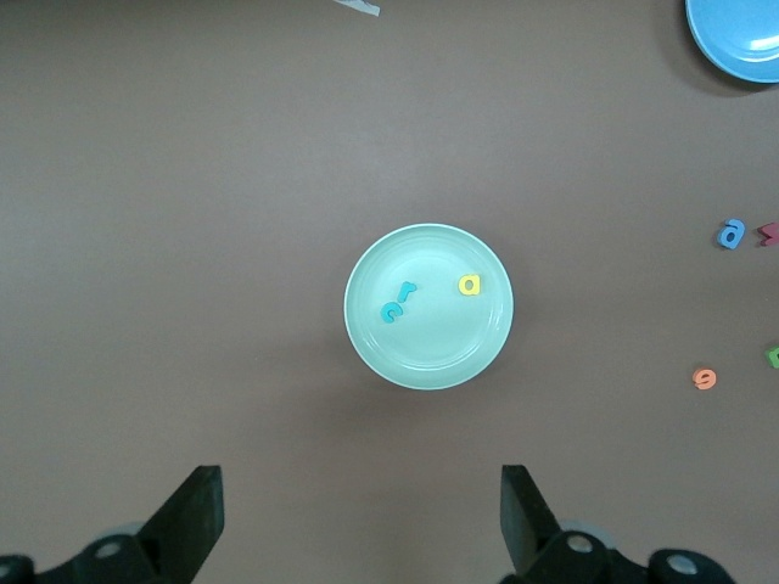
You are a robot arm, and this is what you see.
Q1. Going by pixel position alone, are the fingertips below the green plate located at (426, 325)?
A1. Yes.

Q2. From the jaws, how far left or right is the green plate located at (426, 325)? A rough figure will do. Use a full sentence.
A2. Measured sideways from the fingers, the position of the green plate is 5 centimeters to the right.

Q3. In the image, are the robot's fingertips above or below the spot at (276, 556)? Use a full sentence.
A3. In the image, the robot's fingertips are above the spot at (276, 556).

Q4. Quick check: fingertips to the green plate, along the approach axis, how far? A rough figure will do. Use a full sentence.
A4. In the gripper's forward direction, the gap from the tips to the green plate measures 41 centimeters.

